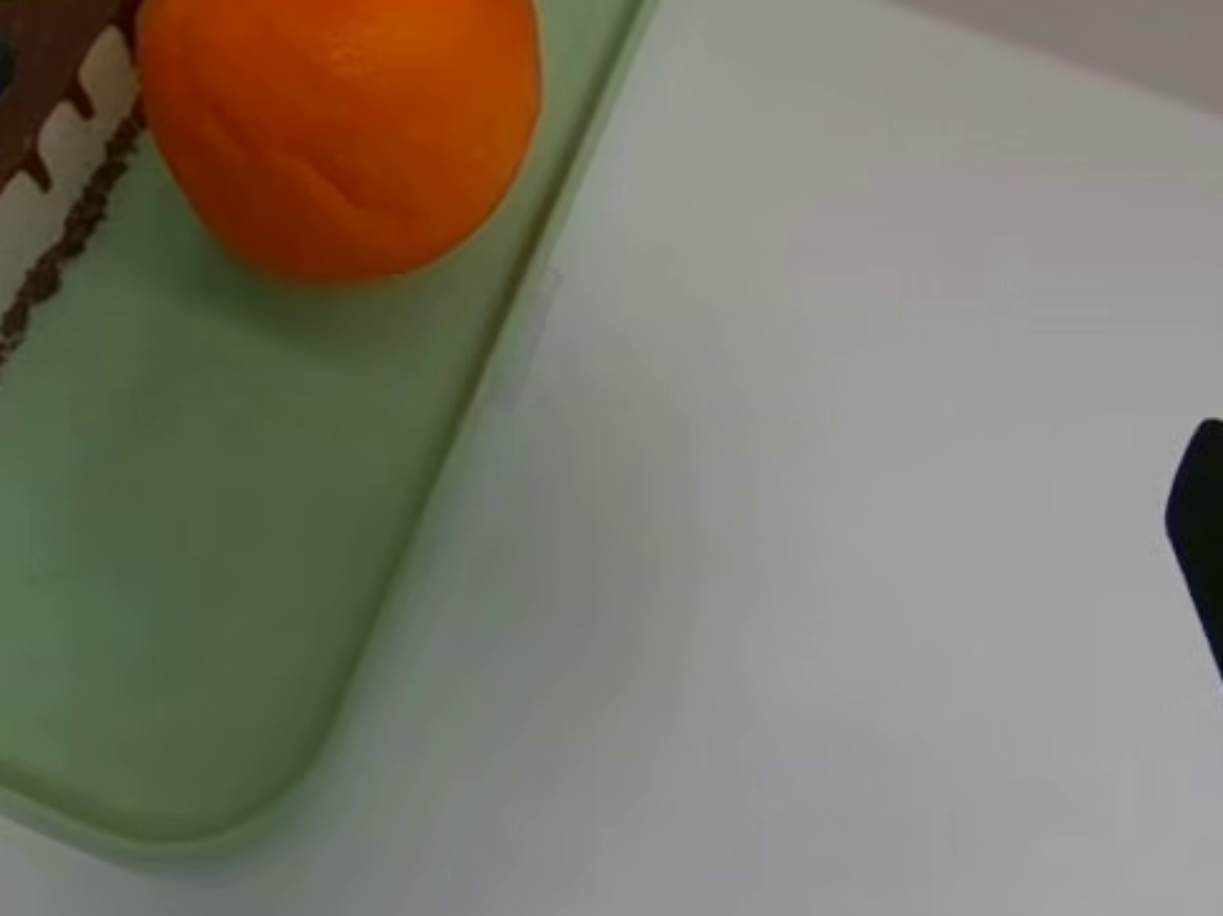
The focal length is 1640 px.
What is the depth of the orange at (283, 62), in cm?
28.5
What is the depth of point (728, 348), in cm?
33.2
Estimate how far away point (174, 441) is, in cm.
32.8
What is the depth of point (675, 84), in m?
0.346
